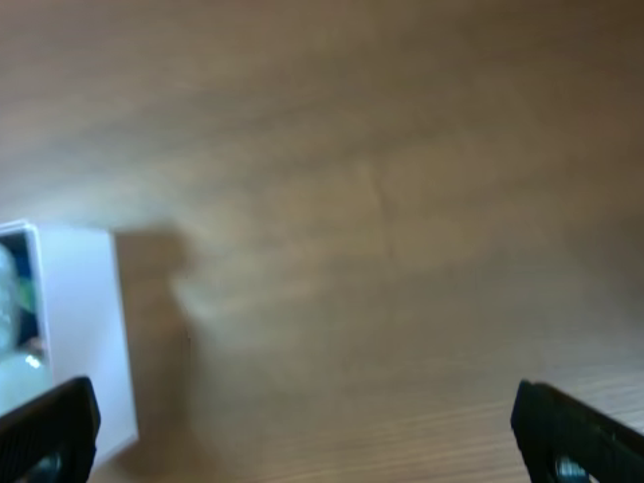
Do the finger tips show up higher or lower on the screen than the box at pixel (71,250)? lower
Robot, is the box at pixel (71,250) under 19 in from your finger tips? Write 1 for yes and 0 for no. 1
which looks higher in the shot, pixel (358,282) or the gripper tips pixel (358,282)
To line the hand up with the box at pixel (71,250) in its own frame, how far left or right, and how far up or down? left 7.8 in, then down 3.1 in
